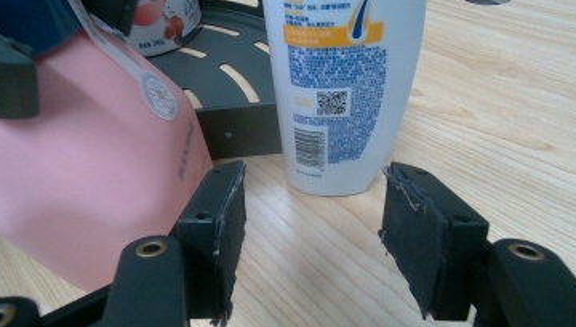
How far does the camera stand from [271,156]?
0.725 ft

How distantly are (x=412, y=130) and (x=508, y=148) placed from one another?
0.056 metres

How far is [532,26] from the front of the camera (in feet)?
0.954

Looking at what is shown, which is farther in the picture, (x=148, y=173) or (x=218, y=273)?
(x=148, y=173)

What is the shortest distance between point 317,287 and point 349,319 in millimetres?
20

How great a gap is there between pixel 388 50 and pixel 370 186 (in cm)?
9.0

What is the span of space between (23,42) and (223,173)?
58 mm

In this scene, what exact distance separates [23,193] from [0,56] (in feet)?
0.145

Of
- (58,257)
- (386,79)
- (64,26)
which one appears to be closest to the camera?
(64,26)

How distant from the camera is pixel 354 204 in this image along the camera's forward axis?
19.3 centimetres

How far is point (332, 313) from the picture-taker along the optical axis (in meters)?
0.156

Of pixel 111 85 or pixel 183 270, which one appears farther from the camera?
pixel 111 85

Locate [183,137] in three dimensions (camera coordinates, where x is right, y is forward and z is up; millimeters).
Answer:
(-37, 124, 9)

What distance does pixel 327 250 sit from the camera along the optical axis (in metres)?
0.177

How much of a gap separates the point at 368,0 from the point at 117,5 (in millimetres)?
77

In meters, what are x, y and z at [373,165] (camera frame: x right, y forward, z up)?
(0.044, 0.181, -0.001)

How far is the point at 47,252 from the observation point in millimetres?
111

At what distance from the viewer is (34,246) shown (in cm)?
10.8

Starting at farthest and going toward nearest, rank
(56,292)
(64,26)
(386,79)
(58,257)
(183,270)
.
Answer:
(56,292) → (386,79) → (58,257) → (64,26) → (183,270)

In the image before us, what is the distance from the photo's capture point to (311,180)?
0.616ft

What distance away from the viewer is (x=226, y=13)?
1.118ft

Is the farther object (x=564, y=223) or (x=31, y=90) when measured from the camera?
(x=564, y=223)

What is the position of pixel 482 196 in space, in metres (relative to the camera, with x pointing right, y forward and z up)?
(0.106, 0.190, -0.018)
